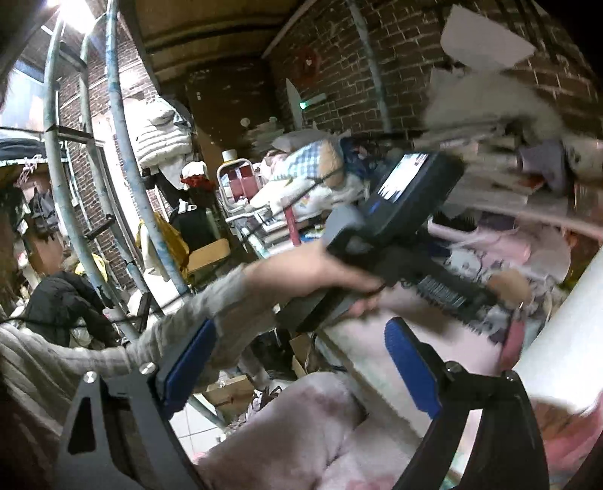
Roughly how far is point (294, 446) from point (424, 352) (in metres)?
0.32

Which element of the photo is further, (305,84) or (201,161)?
(201,161)

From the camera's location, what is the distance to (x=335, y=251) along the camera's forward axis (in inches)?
6.29

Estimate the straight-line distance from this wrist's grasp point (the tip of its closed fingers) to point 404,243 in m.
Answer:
0.09

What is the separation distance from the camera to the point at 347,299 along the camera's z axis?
0.21m

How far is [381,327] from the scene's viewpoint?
238mm

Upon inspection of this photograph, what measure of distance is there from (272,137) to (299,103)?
30.8 centimetres

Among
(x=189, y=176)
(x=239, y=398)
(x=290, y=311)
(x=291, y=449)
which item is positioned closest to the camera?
(x=290, y=311)

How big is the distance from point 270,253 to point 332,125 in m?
0.98

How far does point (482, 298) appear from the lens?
13.5 cm

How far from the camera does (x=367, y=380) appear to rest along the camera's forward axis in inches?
7.36

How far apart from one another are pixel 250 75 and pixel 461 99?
162.5 centimetres

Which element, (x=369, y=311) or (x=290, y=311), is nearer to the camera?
(x=290, y=311)

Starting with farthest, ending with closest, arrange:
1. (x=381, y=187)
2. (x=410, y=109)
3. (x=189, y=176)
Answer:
(x=189, y=176) → (x=410, y=109) → (x=381, y=187)

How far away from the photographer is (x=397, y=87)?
2.092 ft

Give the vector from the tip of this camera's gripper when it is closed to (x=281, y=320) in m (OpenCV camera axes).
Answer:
(-0.021, 0.031, 0.102)

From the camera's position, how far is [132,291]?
86.08 inches

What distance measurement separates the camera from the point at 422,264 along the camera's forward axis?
0.14 meters

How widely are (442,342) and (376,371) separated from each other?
7.6cm

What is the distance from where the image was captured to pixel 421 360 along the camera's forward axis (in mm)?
75

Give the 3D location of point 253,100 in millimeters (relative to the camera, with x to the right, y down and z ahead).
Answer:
(-362, -1171, 1442)

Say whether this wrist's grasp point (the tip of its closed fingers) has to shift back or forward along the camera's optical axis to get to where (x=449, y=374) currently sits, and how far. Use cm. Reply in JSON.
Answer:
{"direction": "back", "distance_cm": 6.4}

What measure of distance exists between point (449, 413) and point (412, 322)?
0.649 feet

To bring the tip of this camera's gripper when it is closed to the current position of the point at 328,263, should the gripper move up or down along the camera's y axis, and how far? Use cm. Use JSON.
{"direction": "up", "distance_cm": 3.0}

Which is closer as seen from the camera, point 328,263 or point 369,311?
point 328,263

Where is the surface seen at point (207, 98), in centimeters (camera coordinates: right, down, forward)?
(-68.9, -114.8, 130.3)

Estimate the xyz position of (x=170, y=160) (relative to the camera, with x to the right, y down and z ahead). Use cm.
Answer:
(-107.3, -78.0, 156.3)
